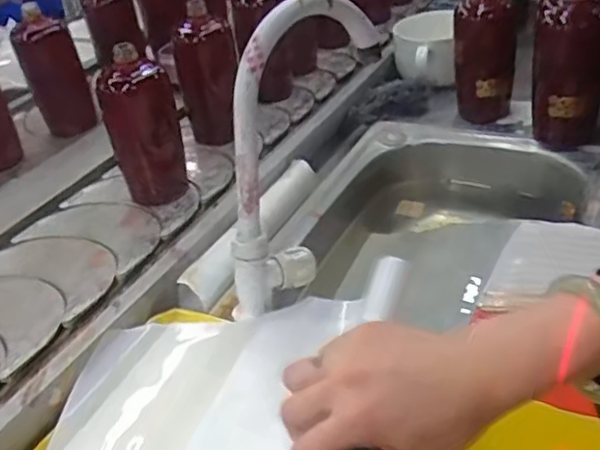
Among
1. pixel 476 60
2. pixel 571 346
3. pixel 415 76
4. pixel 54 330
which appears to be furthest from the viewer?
pixel 415 76

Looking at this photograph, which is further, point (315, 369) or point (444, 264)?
point (444, 264)

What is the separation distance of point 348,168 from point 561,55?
31.9 centimetres

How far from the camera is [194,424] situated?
54.1 centimetres

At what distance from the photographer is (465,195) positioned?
91.4 centimetres

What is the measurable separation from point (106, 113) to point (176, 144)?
90 millimetres

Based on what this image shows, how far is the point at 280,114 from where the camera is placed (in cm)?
96.1

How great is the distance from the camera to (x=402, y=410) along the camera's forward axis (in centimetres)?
35.8

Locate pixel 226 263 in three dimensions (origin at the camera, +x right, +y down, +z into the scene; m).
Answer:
(-0.078, 0.041, 0.672)

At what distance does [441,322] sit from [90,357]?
406 millimetres

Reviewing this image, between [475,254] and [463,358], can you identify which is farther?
[475,254]

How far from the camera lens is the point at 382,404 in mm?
359

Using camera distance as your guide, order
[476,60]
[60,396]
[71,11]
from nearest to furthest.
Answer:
[60,396] < [476,60] < [71,11]

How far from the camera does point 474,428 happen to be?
0.361m

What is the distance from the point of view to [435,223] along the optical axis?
894 millimetres

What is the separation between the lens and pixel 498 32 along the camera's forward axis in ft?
2.803

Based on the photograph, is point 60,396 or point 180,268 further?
point 180,268

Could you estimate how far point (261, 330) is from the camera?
60.9 cm

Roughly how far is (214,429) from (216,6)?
0.945 meters

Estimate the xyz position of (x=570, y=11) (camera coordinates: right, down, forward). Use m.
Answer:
(0.325, -0.256, 0.755)

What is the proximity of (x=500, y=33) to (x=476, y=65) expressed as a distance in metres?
0.052

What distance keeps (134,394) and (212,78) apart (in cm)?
47.2

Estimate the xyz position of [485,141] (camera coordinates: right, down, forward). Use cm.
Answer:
(26.2, -11.8, 88.9)
